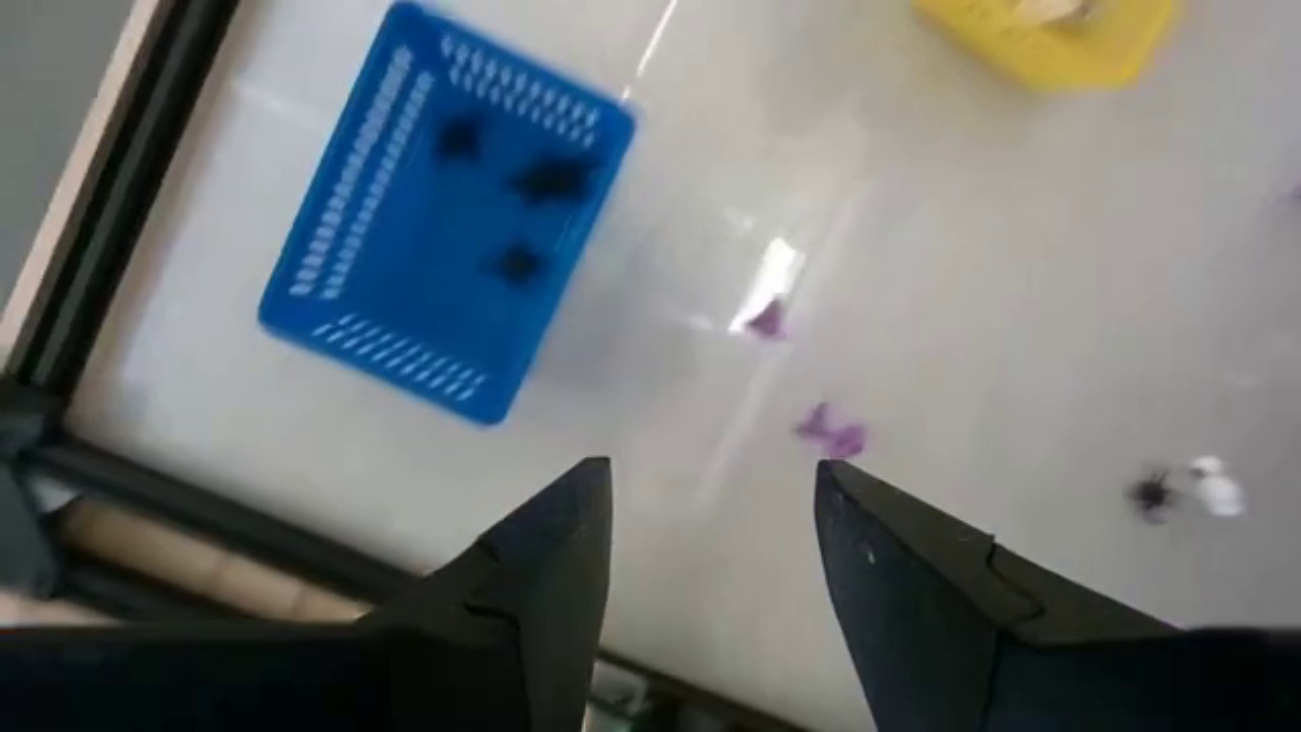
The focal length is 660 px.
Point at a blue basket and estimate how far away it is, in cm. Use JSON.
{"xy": [476, 149], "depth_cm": 32.7}
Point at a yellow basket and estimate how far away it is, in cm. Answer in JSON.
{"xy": [1094, 51], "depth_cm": 32.7}
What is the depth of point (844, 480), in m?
0.096
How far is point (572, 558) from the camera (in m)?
0.076
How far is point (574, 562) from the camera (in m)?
0.077
